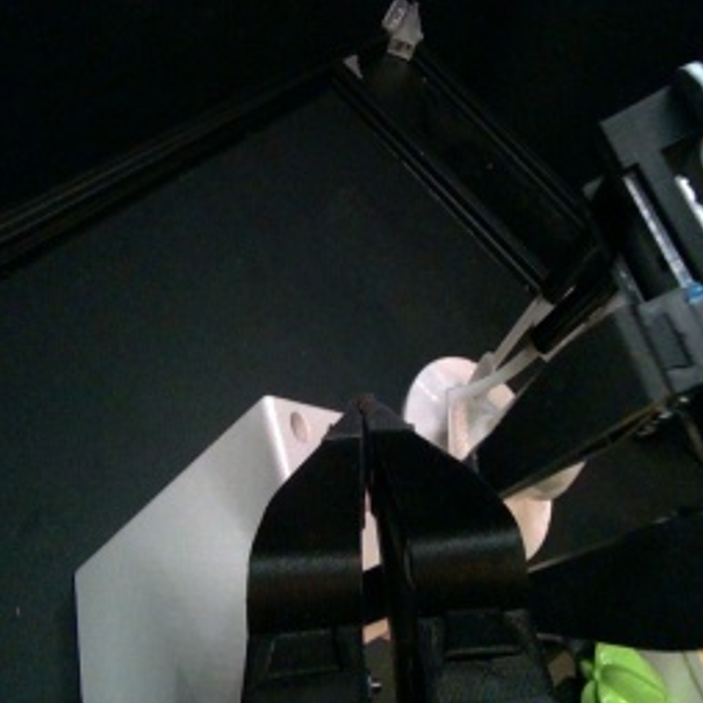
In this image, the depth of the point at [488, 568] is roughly 7 cm.
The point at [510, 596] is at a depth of 7 cm.
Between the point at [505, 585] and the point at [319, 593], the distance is 3 cm.
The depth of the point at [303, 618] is 7 cm.
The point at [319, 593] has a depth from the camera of 7 cm.
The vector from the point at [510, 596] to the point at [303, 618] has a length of 3 cm.
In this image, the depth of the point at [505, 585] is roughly 7 cm.
